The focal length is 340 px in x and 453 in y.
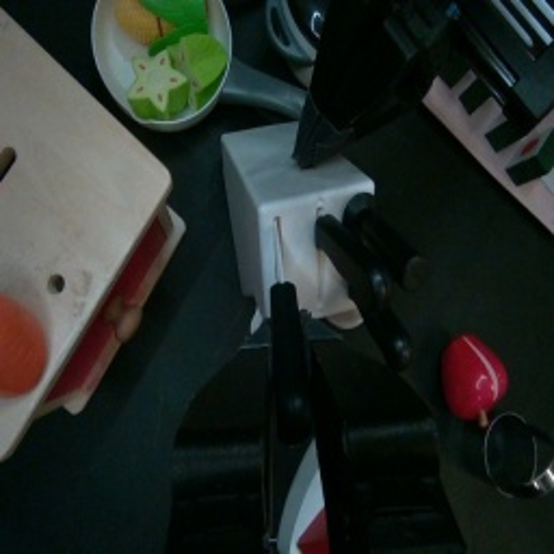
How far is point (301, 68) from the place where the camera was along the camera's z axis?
1.034 ft

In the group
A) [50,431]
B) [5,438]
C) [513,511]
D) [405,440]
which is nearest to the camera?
[405,440]

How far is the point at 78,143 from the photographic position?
0.187 meters

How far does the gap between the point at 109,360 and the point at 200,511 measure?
0.240m

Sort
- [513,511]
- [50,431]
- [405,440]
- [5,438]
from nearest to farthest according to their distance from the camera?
1. [405,440]
2. [5,438]
3. [50,431]
4. [513,511]

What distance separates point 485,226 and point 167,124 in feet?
1.094

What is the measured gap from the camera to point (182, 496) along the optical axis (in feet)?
0.229

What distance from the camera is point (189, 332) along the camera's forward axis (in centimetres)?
30.0

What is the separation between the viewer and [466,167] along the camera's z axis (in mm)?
368

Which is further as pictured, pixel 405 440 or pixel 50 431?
pixel 50 431

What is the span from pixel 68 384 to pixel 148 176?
131 millimetres

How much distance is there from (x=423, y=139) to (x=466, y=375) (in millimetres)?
187

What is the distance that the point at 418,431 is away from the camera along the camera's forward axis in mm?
73

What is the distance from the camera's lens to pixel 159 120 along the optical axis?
0.288 meters

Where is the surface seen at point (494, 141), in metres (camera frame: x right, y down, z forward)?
(0.240, -0.115, 0.373)

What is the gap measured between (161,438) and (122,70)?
0.783 ft

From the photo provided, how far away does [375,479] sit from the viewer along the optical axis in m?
0.072

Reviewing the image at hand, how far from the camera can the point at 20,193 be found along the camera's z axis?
180 mm

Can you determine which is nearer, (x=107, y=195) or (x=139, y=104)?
(x=107, y=195)

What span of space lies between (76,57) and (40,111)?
0.510 ft

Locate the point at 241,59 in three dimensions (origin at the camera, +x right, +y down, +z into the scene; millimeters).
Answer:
(-36, -163, 333)

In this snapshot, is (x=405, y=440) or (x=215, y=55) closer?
(x=405, y=440)

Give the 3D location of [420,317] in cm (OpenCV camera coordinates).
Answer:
(14.5, 2.9, 34.4)
